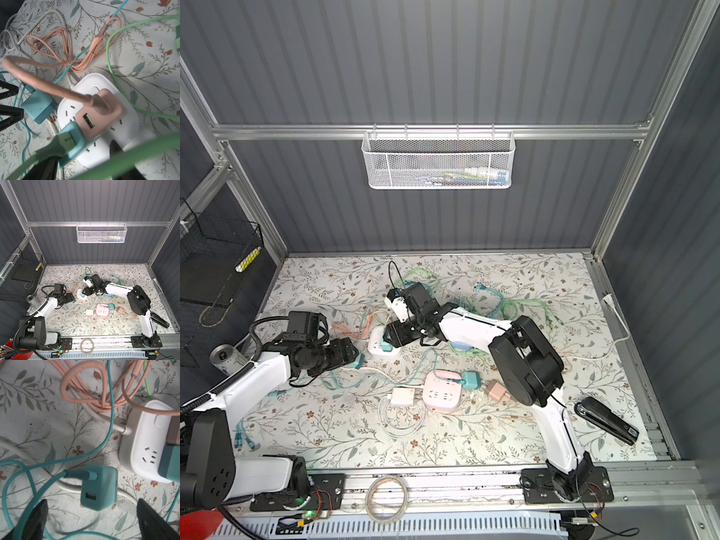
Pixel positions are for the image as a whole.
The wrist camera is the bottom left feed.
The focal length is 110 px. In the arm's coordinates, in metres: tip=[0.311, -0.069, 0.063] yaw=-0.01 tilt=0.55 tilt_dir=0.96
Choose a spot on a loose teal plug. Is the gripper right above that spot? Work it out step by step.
Loose teal plug: at (99, 488)
Going straight down, the gripper lands at: (78, 483)
Gap right in the picture: about 0.009 m
Gap up in the picture: about 0.011 m (measured parallel to the ground, though from here the point appears below the landing spot)
Picture right, in the arm's axes = (cos(yaw), sin(yaw)) = (cos(-0.01), sin(-0.01)) = (1.000, -0.010)
Picture up, in the arm's axes = (-sin(yaw), cos(yaw)) = (0.010, 1.000)
Move = gap right * picture right + gap up * picture up = 0.009 * (1.000, -0.010) + 0.011 * (0.010, 1.000) = (0.009, 0.011) m
Goal = tip + move = (0.311, -0.069) + (0.009, 0.011) = (0.320, -0.058) m
Distance to move = sqrt(0.009^2 + 0.011^2) = 0.014 m
Lined up (within 0.02 m)? 0.014 < 0.02, so yes
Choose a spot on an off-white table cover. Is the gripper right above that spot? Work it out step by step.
Off-white table cover: at (37, 422)
Going straight down, the gripper lands at: (78, 483)
Gap right in the picture: about -0.047 m
Gap up in the picture: about 0.074 m
Picture right, in the arm's axes = (cos(yaw), sin(yaw)) = (cos(-0.01), sin(-0.01)) = (1.000, -0.010)
Picture up, in the arm's axes = (-sin(yaw), cos(yaw)) = (0.010, 1.000)
Move = gap right * picture right + gap up * picture up = -0.047 * (1.000, -0.010) + 0.074 * (0.010, 1.000) = (-0.046, 0.074) m
Goal = tip + move = (0.311, -0.069) + (-0.046, 0.074) = (0.265, 0.005) m
Distance to move = sqrt((-0.046)^2 + 0.074^2) = 0.087 m
Lined up (within 0.02 m)? 0.087 >= 0.02, so no
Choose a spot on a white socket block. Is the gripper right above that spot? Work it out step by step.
White socket block: at (146, 440)
Going straight down, the gripper lands at: (78, 483)
Gap right in the picture: about 0.081 m
Gap up in the picture: about 0.053 m
Picture right, in the arm's axes = (cos(yaw), sin(yaw)) = (cos(-0.01), sin(-0.01)) = (1.000, -0.010)
Picture up, in the arm's axes = (-sin(yaw), cos(yaw)) = (0.010, 1.000)
Move = gap right * picture right + gap up * picture up = 0.081 * (1.000, -0.010) + 0.053 * (0.010, 1.000) = (0.082, 0.052) m
Goal = tip + move = (0.311, -0.069) + (0.082, 0.052) = (0.393, -0.017) m
Distance to move = sqrt(0.082^2 + 0.052^2) = 0.097 m
Lined up (within 0.02 m)? 0.097 >= 0.02, so no
